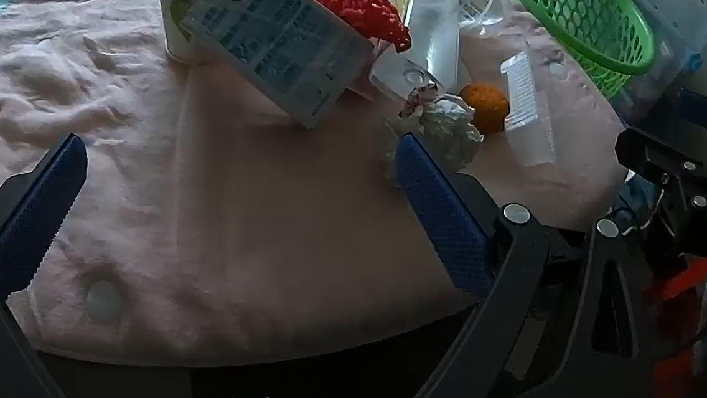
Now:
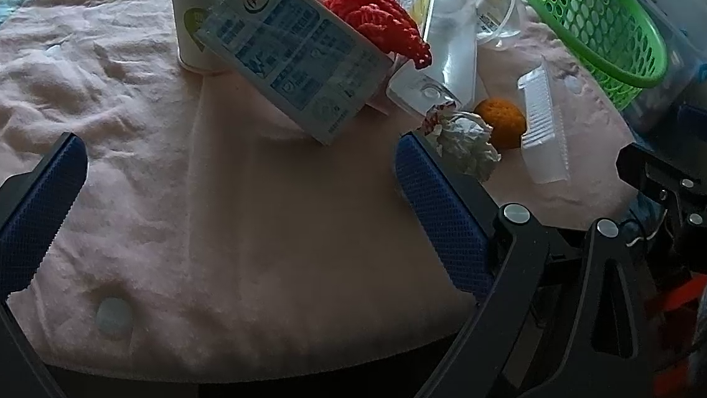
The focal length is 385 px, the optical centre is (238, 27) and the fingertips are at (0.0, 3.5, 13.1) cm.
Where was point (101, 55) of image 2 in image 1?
[90, 48]
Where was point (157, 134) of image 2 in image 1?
[144, 122]
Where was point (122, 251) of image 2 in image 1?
[110, 235]
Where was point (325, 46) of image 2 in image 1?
[306, 31]
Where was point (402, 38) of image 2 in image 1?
[382, 22]
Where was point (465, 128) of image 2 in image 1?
[446, 109]
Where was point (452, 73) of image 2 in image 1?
[435, 59]
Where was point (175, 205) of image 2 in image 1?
[163, 190]
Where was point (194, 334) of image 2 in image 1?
[182, 317]
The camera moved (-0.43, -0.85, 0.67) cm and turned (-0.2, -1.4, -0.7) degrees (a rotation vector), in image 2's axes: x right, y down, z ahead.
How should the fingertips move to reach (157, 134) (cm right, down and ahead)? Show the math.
Match in image 1: (144, 122)
Lens distortion: small
Without the rotation = (144, 122) rotated by (0.2, 1.4, 0.7) degrees = (153, 119)
Shift in y = 119 − 134 = -15 px
Pixels from centre = 119 − 27 = 92 px
Depth = (focal length × move down − pixels from centre × move ahead) / shift = (385 × (-0.85) − 92 × 0.67) / (-15) = (-327.25 − 61.64) / (-15) = -388.89 / (-15) = 25.9 cm
Right of the camera ≈ -5.7 cm
Down from the camera ≈ 7.5 cm
Offset = (right, down, depth) − fingertips = (-5.7, 7.5, 25.9) − (0.0, 3.5, 13.1) = (-5.7, 4.0, 12.8) cm
Between the fingers? no
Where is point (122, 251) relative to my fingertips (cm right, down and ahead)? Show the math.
Match in image 1: (110, 235)
Lens distortion: too large to triangulate
Depth ≈ 18.4 cm
Right of the camera ≈ -6.6 cm
Down from the camera ≈ 12.7 cm
Offset = (right, down, depth) − fingertips = (-6.6, 12.7, 18.4) − (0.0, 3.5, 13.1) = (-6.6, 9.2, 5.3) cm
Between the fingers? no
